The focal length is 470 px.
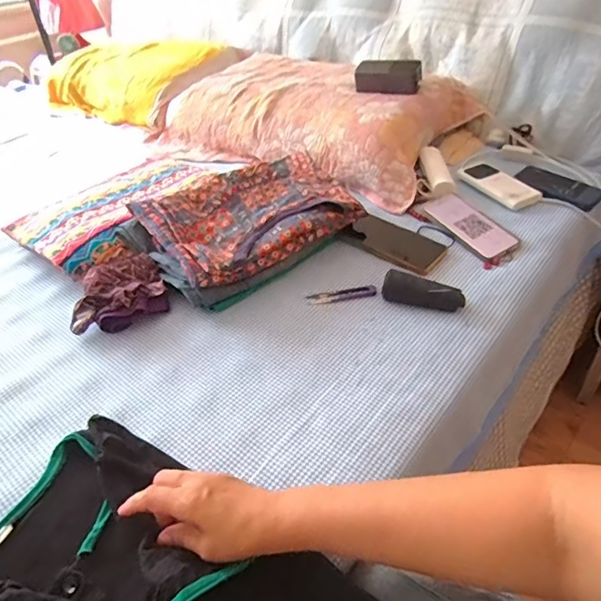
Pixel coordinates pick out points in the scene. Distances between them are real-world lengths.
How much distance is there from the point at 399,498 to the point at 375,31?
44.26 inches

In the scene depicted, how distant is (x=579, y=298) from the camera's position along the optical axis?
920 millimetres

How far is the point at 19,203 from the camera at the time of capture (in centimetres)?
98.7

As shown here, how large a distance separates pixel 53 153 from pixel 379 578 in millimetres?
1205

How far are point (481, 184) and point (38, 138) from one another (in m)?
1.15

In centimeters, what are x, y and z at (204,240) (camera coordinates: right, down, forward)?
(-14.0, -8.8, 67.9)

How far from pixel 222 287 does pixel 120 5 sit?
5.277 feet

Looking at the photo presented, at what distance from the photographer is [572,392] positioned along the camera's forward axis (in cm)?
109.9

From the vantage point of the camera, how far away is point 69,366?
0.59 m

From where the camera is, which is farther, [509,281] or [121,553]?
[509,281]

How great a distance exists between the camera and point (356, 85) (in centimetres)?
97.5

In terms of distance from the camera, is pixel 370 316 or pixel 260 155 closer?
pixel 370 316

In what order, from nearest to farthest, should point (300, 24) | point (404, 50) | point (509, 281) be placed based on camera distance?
point (509, 281) → point (404, 50) → point (300, 24)

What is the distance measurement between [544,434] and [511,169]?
586 mm

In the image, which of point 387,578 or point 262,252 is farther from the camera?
point 262,252

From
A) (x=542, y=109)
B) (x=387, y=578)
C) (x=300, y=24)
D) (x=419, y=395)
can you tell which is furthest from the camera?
(x=300, y=24)

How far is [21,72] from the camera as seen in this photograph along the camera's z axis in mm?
1902

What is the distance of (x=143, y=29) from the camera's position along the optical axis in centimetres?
166.5

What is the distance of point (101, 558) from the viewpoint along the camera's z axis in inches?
16.37

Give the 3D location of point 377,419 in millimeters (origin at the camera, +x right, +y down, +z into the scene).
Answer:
(88, 136, 533)

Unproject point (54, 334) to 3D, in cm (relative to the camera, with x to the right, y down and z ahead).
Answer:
(-33.5, 4.7, 63.4)

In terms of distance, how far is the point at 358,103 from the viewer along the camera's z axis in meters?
0.93

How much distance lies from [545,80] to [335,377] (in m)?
0.78
